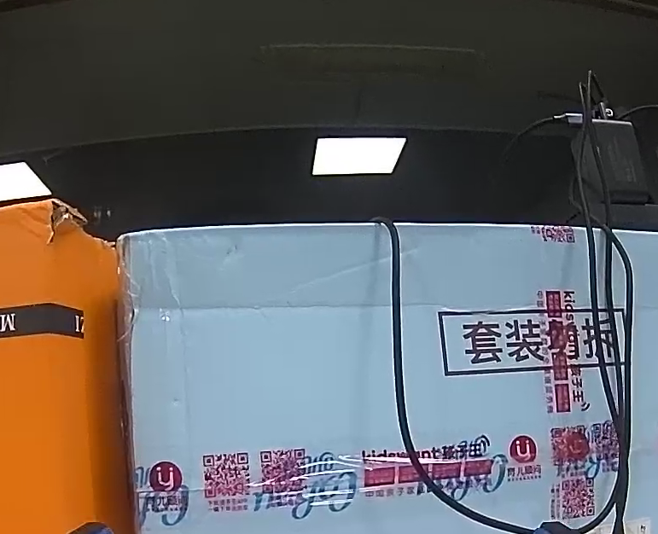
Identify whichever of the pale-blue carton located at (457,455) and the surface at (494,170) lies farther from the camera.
The surface at (494,170).
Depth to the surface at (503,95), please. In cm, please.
About 318.7 cm.
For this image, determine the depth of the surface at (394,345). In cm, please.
About 34.6 cm.
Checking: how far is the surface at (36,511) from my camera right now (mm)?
About 267 mm.
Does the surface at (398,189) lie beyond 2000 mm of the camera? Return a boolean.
True
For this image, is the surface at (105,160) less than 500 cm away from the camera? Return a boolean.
True
